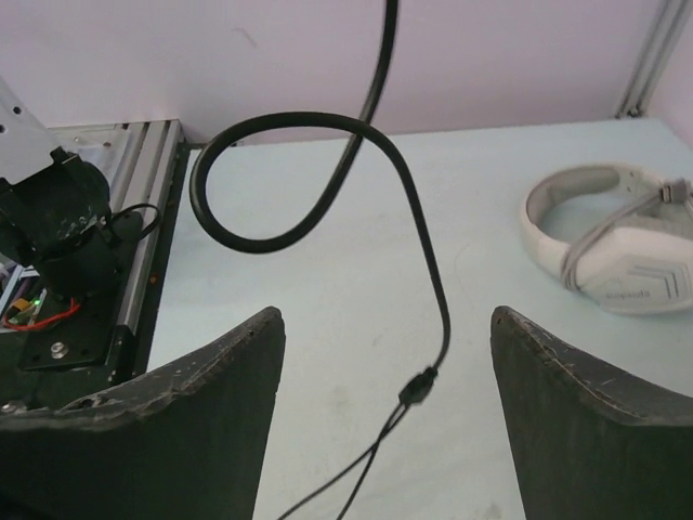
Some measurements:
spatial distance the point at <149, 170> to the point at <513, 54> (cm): 54.2
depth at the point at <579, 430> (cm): 7.6
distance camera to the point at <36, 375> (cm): 42.2
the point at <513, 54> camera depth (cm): 67.7
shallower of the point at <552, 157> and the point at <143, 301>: point at <143, 301>
